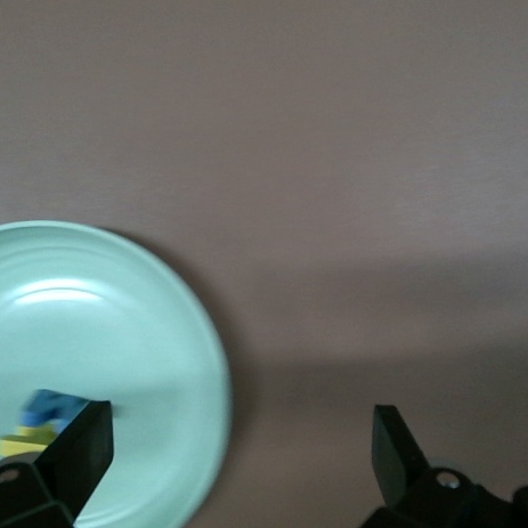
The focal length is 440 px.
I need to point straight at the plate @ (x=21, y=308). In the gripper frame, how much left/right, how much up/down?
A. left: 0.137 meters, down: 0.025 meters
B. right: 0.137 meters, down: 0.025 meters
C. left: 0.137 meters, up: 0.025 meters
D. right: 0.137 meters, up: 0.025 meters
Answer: C. left: 0.137 meters, up: 0.025 meters
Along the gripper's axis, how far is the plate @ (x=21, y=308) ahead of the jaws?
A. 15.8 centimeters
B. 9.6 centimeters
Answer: B. 9.6 centimeters
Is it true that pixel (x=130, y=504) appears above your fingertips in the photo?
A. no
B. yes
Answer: A. no
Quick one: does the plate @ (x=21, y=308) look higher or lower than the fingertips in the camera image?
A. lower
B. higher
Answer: B. higher
